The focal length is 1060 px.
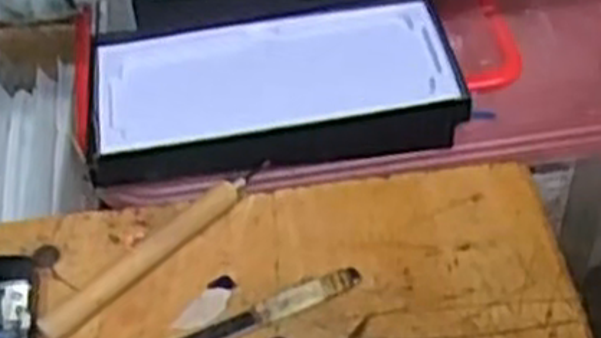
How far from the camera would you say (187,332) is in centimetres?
40.2

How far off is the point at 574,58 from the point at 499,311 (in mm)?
192

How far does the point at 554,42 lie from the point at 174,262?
0.248m

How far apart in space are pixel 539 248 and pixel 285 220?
0.104 m

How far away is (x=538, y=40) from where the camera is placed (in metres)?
0.559

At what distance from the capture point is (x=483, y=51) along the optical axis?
546 millimetres

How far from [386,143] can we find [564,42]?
130mm

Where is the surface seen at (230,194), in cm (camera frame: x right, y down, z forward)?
(-2.9, 1.1, 44.3)

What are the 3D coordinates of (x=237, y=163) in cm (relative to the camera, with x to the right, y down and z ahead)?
(-2.9, -0.2, 48.6)

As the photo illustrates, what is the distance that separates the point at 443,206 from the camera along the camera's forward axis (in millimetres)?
442

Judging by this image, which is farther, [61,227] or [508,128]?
[508,128]

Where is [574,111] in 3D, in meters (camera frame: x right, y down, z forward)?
(0.132, -0.027, 0.517)

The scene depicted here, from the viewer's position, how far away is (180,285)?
16.51 inches

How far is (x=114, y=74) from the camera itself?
1.715ft

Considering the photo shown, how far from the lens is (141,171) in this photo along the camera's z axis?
1.583 feet

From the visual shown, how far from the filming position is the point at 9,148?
61.2 cm

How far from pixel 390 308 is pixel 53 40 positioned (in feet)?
1.128

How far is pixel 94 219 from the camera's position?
1.458 ft

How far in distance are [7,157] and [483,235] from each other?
0.996 ft
